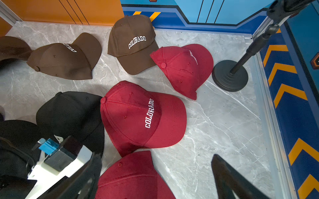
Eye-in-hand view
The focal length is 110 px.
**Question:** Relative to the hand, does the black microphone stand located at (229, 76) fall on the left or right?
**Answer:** right

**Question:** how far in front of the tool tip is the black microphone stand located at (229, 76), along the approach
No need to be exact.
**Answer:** 12 inches

